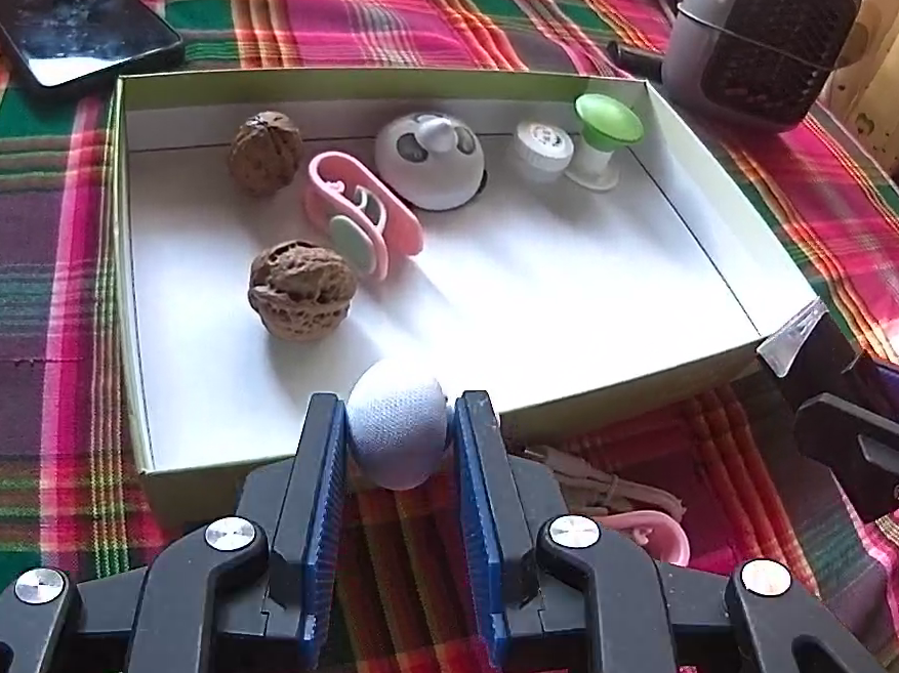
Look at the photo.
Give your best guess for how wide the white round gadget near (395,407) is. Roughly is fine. 2 centimetres
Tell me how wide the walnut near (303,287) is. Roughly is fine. 3 centimetres
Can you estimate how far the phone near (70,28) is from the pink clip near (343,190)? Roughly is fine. 17 centimetres
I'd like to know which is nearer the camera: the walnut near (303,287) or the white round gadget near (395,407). the white round gadget
